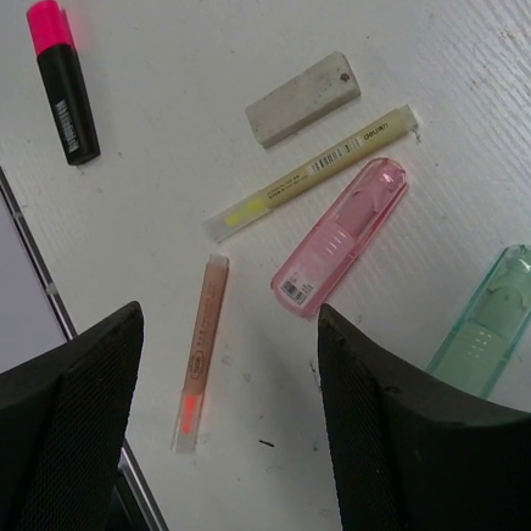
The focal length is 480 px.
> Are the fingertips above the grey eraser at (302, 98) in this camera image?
No.
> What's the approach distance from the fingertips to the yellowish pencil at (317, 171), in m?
0.095 m along the approach axis.
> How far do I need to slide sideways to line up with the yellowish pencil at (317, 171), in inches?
1.5 in to the right, more or less.
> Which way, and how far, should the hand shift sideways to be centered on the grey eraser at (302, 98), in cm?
3.1 cm to the right, more or less.
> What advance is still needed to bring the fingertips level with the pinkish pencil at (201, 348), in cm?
5.0 cm more.
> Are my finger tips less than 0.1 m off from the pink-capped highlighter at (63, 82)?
no
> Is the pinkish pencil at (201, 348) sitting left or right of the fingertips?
Going by the photo, left.
